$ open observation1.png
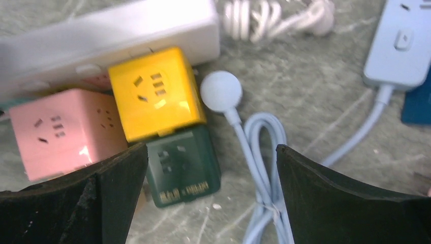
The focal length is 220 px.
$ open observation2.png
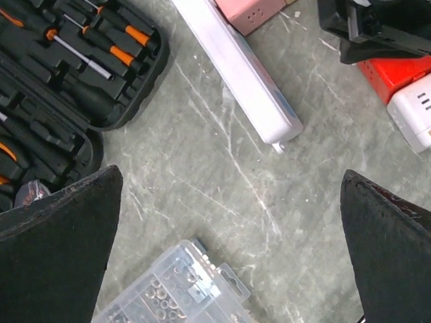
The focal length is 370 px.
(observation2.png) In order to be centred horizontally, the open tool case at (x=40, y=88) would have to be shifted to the right.
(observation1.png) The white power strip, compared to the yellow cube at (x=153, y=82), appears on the left side in the image.
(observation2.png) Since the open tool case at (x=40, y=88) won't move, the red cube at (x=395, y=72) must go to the left in the image to meet it.
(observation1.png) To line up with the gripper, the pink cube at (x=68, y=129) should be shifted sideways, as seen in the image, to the right.
